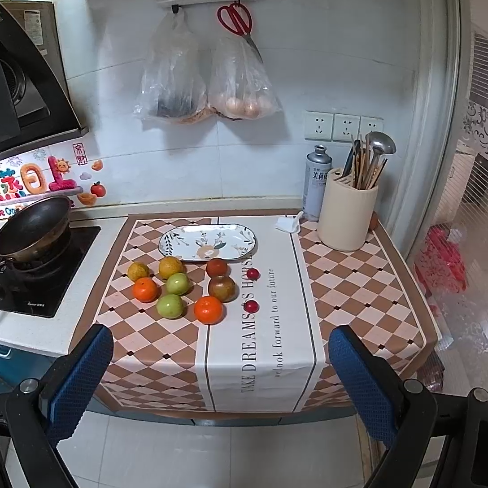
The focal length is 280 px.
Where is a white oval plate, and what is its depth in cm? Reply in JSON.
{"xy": [200, 243], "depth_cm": 82.2}
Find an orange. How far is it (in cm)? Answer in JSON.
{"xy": [207, 308], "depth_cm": 59.8}
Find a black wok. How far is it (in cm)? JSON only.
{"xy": [31, 233], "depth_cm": 82.1}
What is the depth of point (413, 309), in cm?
57.2
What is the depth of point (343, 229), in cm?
71.5
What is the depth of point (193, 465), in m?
0.928
